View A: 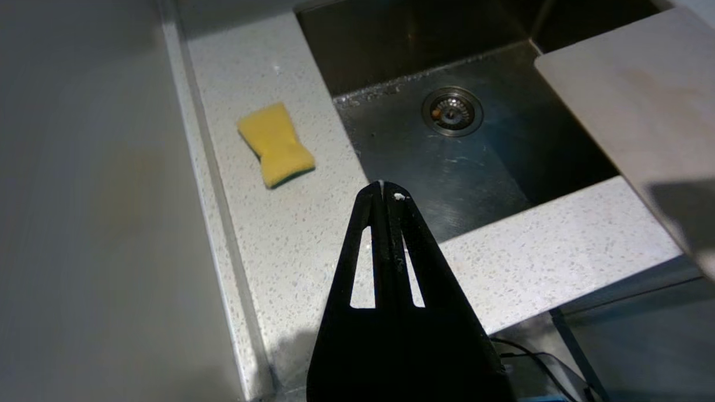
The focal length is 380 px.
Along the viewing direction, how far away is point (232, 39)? 498 millimeters
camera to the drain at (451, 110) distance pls 749 millimeters
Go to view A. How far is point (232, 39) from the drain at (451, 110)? 432 millimeters
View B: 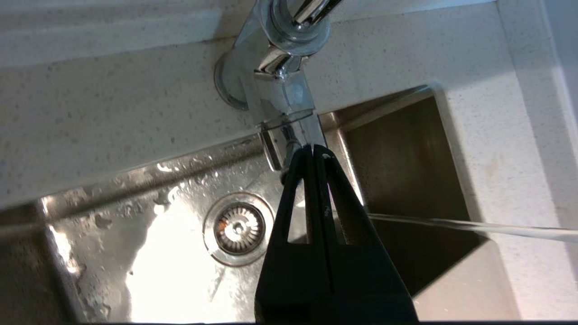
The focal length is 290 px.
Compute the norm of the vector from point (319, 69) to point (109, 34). 179 millimeters
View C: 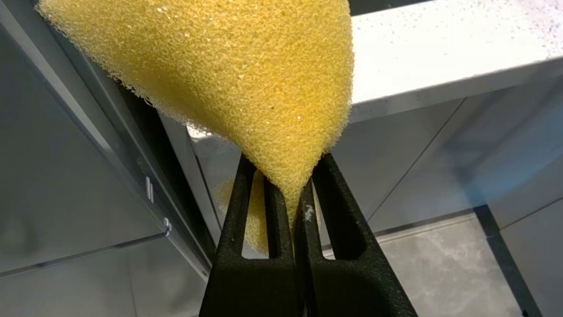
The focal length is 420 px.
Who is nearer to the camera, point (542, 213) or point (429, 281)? point (542, 213)
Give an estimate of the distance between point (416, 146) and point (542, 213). 576 millimeters
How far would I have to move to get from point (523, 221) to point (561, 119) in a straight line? 493 millimeters
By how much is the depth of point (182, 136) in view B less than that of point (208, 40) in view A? 247 millimeters
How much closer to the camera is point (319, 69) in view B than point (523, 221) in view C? 767 millimeters
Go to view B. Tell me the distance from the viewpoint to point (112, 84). 231 millimeters
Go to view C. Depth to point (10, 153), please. 282 millimeters
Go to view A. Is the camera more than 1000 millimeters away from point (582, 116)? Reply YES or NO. NO
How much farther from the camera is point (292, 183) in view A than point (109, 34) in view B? 203 millimeters
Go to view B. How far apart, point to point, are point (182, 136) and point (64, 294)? 322 millimeters
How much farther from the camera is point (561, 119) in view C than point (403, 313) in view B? 576 millimeters
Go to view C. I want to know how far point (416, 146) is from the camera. 584 millimeters
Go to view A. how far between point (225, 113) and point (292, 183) 126 millimeters
